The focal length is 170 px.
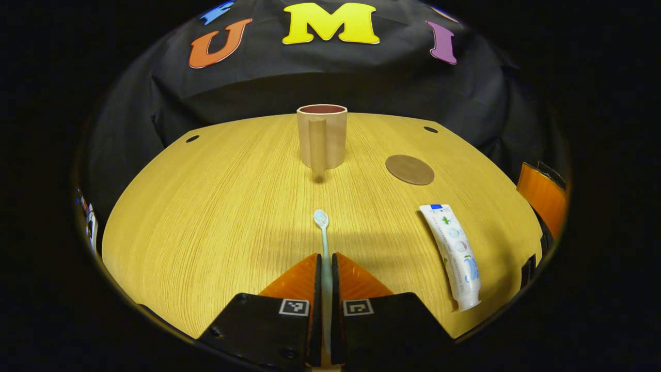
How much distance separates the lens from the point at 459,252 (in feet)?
0.385

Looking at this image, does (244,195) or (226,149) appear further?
(226,149)

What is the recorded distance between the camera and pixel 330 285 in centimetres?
10.5

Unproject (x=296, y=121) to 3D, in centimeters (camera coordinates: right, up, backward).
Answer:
(-9.5, 22.8, -44.3)

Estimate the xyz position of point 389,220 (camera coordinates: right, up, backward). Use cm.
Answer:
(7.0, -4.0, -18.0)

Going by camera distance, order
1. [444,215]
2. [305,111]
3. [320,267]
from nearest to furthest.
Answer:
[320,267]
[444,215]
[305,111]

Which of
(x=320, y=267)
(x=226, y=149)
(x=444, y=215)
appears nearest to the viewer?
(x=320, y=267)

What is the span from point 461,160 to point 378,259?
33.7 centimetres

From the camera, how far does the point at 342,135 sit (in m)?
0.225

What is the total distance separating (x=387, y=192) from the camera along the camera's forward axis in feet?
0.703

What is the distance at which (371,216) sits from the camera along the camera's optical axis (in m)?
0.185

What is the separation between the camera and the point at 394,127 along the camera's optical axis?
0.417 metres

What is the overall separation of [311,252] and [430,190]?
194 millimetres

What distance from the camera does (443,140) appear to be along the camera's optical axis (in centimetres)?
37.7

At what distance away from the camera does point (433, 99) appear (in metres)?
0.473

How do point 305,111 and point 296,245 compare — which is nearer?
point 296,245

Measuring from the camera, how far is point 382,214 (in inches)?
7.35

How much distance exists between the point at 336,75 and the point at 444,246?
0.591 meters

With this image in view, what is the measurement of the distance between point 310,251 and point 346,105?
562mm

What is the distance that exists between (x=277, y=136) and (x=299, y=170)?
0.562ft

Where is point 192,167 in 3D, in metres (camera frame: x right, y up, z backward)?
(-0.295, 0.054, -0.263)

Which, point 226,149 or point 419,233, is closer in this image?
point 419,233

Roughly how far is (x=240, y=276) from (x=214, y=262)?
38 mm
